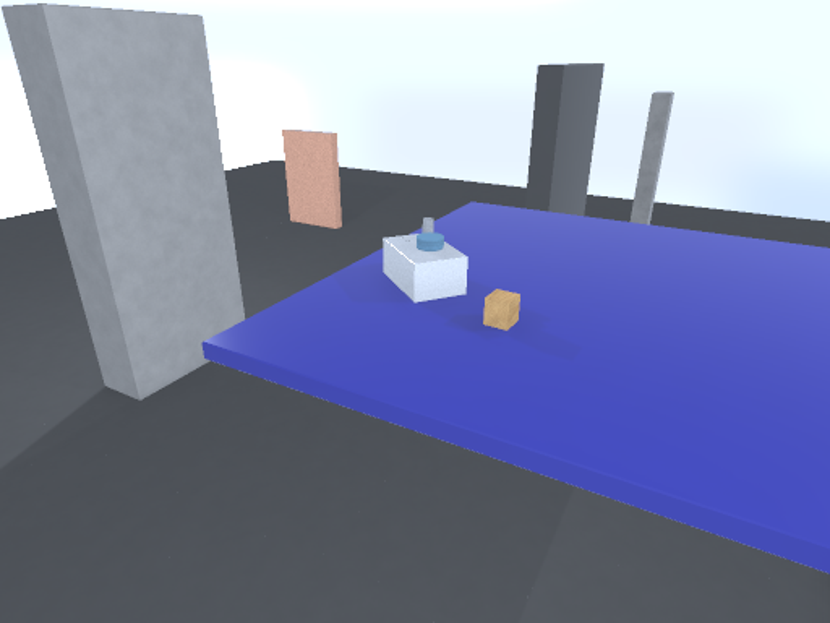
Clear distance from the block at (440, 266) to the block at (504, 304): 9 cm
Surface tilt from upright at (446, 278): 0°
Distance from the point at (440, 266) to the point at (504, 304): 15 cm
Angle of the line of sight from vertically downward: 65°
